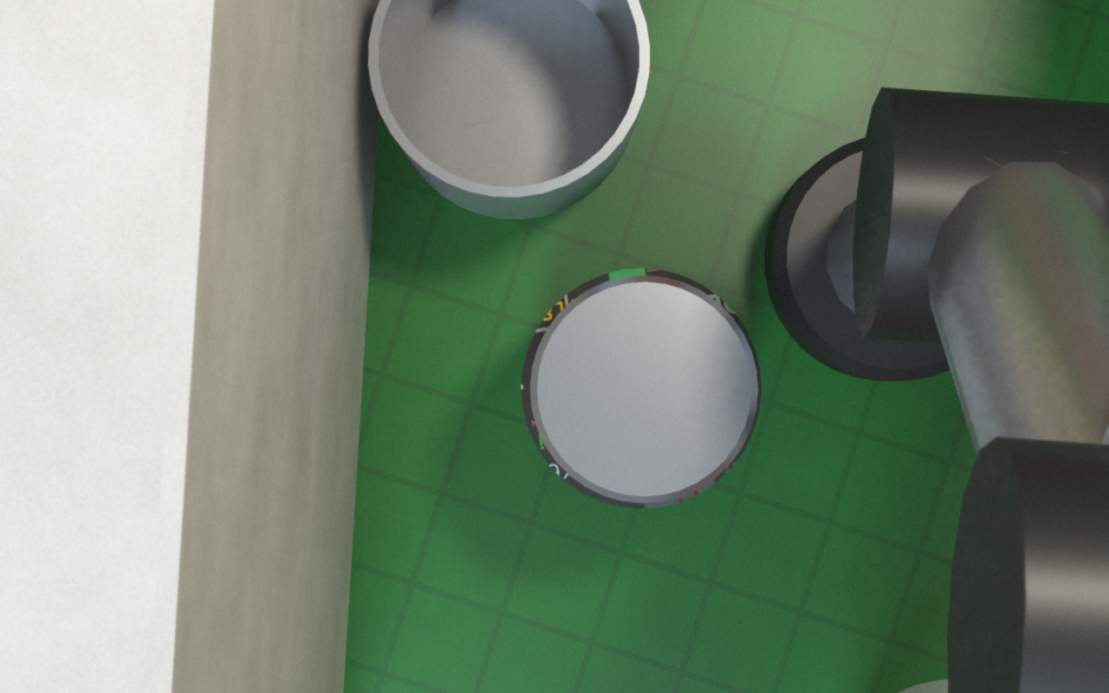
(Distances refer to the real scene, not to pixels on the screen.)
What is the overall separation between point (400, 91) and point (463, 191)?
9.1 centimetres

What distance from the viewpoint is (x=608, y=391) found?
23.12 inches

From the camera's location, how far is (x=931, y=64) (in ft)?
2.277

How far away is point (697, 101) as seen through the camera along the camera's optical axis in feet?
2.277

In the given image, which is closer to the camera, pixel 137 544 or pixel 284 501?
pixel 137 544

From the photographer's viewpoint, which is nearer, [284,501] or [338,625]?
[284,501]

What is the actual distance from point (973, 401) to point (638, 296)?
18.6 cm

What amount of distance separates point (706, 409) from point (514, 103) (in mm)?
153

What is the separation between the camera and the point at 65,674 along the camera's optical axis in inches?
14.36

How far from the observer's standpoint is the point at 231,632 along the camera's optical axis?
43.2 cm

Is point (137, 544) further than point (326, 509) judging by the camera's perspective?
No

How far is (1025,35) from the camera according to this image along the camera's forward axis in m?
0.694

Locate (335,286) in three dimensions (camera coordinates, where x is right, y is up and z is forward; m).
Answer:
(-0.062, 0.017, 0.593)

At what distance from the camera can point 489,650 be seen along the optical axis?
0.692 metres

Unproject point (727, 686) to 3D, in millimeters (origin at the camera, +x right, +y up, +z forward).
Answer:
(57, -113, 692)

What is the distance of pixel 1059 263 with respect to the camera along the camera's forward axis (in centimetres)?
42.2

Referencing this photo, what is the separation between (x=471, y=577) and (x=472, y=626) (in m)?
0.016

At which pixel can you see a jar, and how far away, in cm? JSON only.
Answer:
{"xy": [641, 388], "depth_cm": 58.7}
